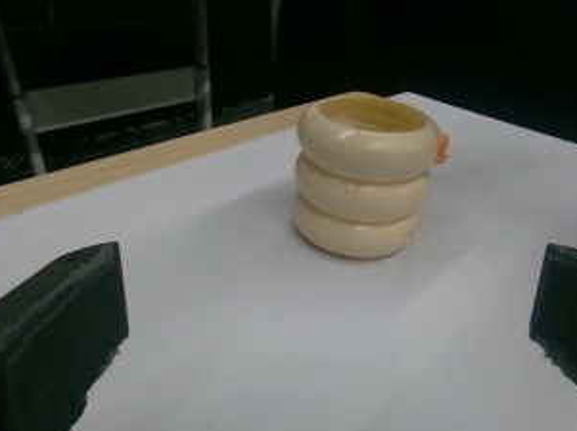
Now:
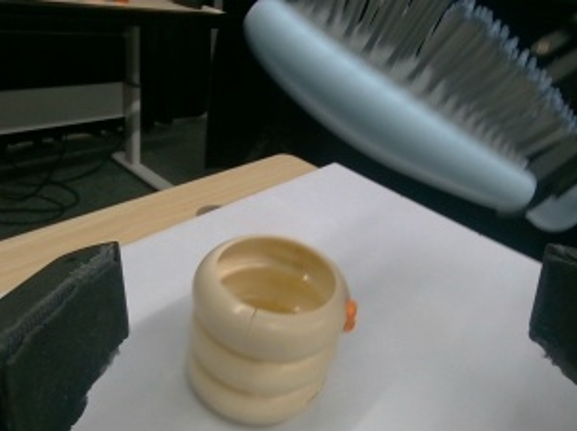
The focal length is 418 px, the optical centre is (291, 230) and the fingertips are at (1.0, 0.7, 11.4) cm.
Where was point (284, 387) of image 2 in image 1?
[384, 216]
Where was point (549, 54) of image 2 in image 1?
out of view
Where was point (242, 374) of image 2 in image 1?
[347, 200]
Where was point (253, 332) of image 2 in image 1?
[357, 150]
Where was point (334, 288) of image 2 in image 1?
[425, 122]
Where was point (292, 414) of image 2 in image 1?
[390, 250]
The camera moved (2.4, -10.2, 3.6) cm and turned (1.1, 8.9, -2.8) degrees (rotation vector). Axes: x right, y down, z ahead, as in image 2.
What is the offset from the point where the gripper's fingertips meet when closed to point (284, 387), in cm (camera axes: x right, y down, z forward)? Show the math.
Match in image 1: (384, 216)
Lens distortion: small
With the camera's turn undone = (384, 216) rotated by (-1.1, -8.9, 2.8) degrees = (318, 227)
Parallax in y = 227 - 387 = -160 px
Pixels from centre = 227 - 230 = -3 px
Depth = (focal length * move down - pixels from centre * move ahead) / parallax = (418 * (-10.2) - (-3) * 3.6) / (-160) = (-4263.6 - (-10.8)) / (-160) = -4252.8 / (-160) = 26.6 cm
Right of the camera = (x - centre x) * depth / focal length = (284 - 291) * 26.6 / 418 = -0.4 cm
Down from the camera = (y - centre y) * depth / focal length = (387 - 230) * 26.6 / 418 = 10.0 cm
From the fingertips = (right, down, depth) - fingertips = (-0.4, 10.0, 26.6) - (1.0, 0.7, 11.4) = (-1.4, 9.3, 15.2) cm
Between the fingers? no
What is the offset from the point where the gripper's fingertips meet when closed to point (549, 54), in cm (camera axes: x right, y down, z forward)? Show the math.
Match in image 1: out of view, so can't triangulate
Depth ~ 19.1 cm
Right of the camera = (x - centre x) * depth / focal length = (549 - 291) * 19.1 / 418 = 11.8 cm
Down from the camera = (y - centre y) * depth / focal length = (54 - 230) * 19.1 / 418 = -8.0 cm
From the fingertips = (right, down, depth) - fingertips = (11.8, -8.0, 19.1) - (1.0, 0.7, 11.4) = (10.8, -8.7, 7.7) cm
Between the fingers? no
